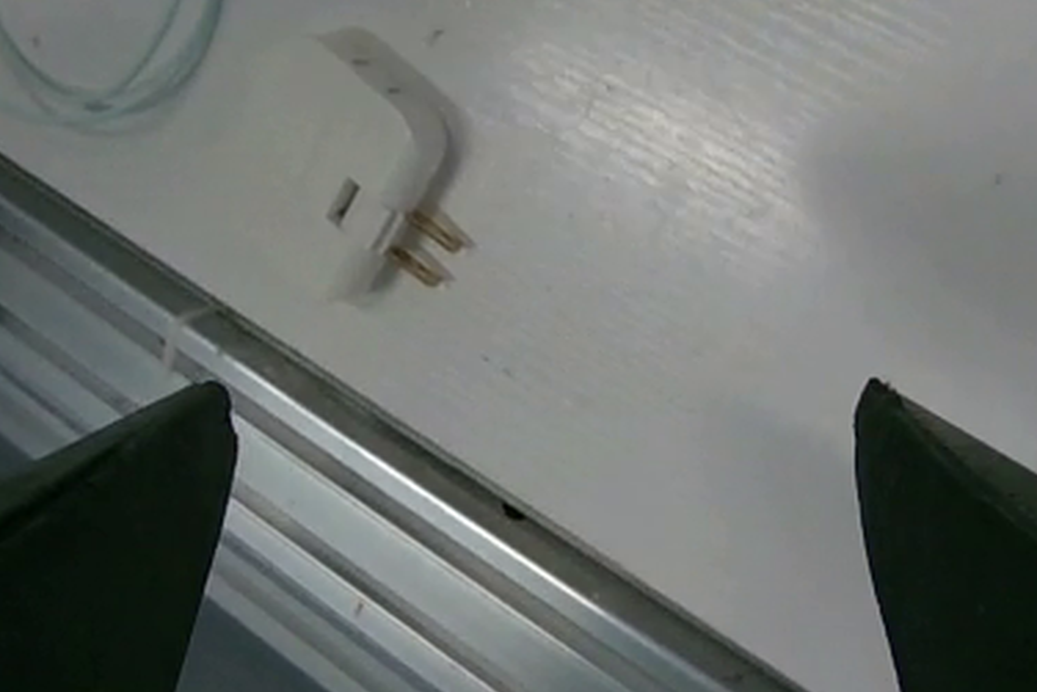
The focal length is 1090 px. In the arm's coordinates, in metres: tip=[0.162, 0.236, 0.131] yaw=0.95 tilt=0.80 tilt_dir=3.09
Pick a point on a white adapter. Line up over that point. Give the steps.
White adapter: at (354, 139)
Spot straight below the gripper: (813, 257)
Error right in the image ≈ -0.119 m
Error up in the image ≈ 0.024 m
Image right, in the arm's axes = (cos(yaw), sin(yaw)) = (cos(0.95), sin(0.95)) = (0.582, 0.813)
Image up, in the arm's axes = (-sin(yaw), cos(yaw)) = (-0.813, 0.582)
Move = error right × image right + error up × image up = -0.119 × (0.582, 0.813) + 0.024 × (-0.813, 0.582) = (-0.089, -0.083) m
Goal = tip + move = (0.162, 0.236) + (-0.089, -0.083) = (0.073, 0.153) m
Distance to move = √((-0.089)² + (-0.083)²) = 0.122 m
Lined up already (within 0.02 m)? 0.122 ≥ 0.02, so no
